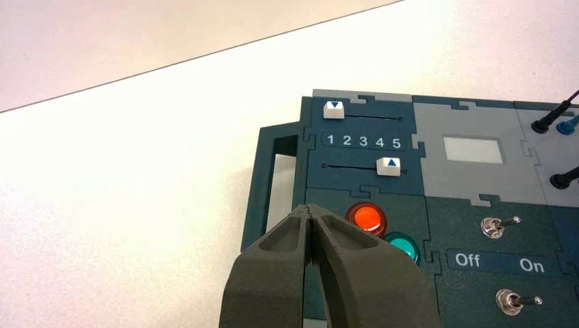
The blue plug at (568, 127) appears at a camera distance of 0.271 m.
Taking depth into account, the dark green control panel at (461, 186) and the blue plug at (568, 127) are 0.125 m apart.
